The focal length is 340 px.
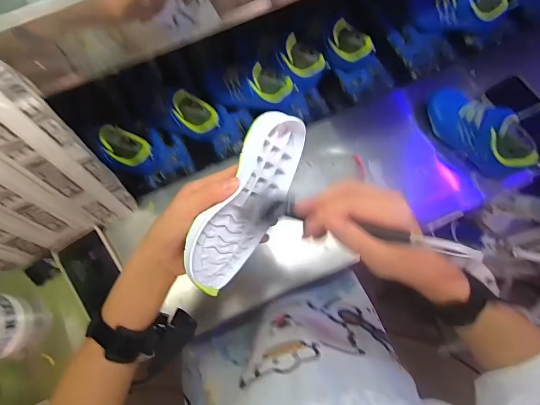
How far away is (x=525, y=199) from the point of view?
52.7 cm

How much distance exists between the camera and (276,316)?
0.475 meters

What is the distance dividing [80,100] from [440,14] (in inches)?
29.00

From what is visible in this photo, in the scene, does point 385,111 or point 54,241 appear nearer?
point 54,241

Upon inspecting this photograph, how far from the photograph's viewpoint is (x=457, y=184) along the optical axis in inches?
24.26

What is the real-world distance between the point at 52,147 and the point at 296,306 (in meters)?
0.385

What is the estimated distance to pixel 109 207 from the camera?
0.516 meters

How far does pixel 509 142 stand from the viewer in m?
0.537

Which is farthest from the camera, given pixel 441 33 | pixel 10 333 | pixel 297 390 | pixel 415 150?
pixel 441 33

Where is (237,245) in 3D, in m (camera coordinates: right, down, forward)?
(-0.034, 0.044, 0.343)

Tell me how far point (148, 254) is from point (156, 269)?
0.059 feet

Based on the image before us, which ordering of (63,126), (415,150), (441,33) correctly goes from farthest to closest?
(441,33) → (415,150) → (63,126)

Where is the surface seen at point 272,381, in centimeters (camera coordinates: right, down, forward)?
(0.1, 18.1, 34.0)

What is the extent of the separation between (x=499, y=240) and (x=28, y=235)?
2.024ft

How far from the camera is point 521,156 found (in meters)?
0.536

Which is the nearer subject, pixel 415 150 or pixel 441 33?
pixel 415 150

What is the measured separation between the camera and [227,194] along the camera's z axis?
0.981 ft

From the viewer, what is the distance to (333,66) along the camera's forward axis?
699 millimetres

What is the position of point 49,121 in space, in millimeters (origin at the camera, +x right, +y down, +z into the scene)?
(-231, -84, 336)

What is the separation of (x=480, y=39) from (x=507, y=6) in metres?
0.065

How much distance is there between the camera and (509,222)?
0.638 metres

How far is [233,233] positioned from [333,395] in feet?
0.553

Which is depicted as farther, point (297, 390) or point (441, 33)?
point (441, 33)
